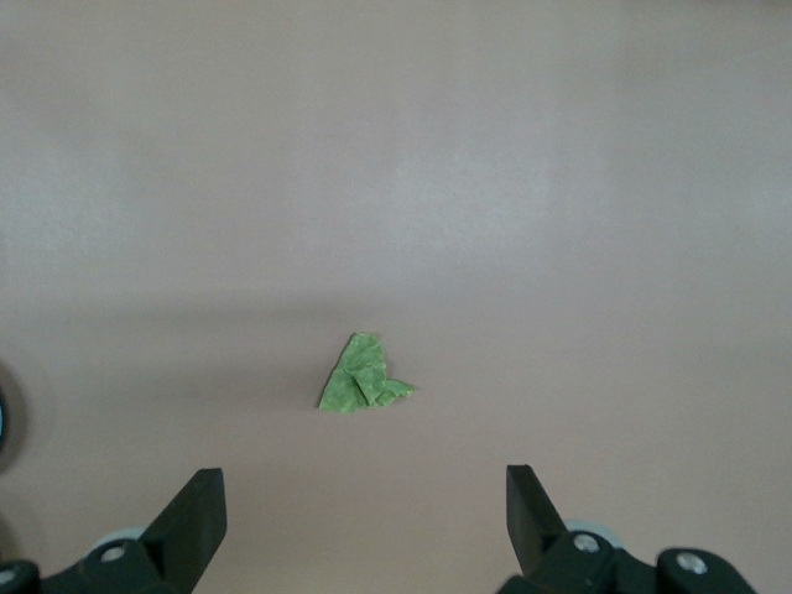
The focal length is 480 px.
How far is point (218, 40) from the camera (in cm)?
57.5
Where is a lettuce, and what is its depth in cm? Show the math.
Pixel: (361, 378)
Edge pixels: (319, 409), (385, 361)
Size in the image = √((385 - 319)² + (409 - 361)²) = 82 px
True size ≈ 10.7 cm
Distance = focal length × true size / size in the image = 480 × 10.7 / 82 = 62.6 cm
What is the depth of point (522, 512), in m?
0.130
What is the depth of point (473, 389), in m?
0.634
